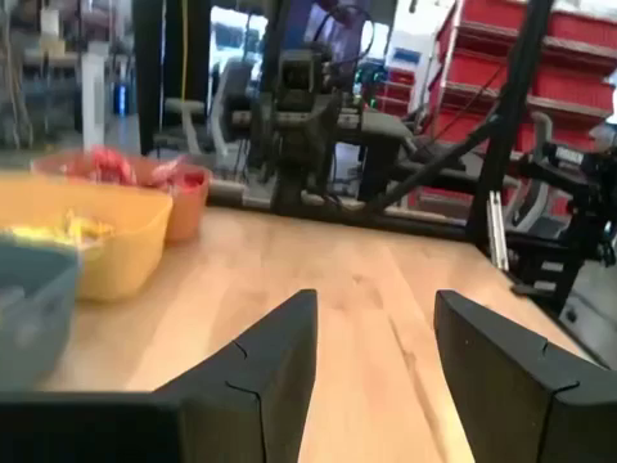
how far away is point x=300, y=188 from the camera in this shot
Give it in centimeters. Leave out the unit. 75.4
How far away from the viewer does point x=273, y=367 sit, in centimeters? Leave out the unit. 6.7
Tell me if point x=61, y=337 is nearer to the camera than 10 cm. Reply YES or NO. NO
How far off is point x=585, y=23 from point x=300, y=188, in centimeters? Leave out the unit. 261.5
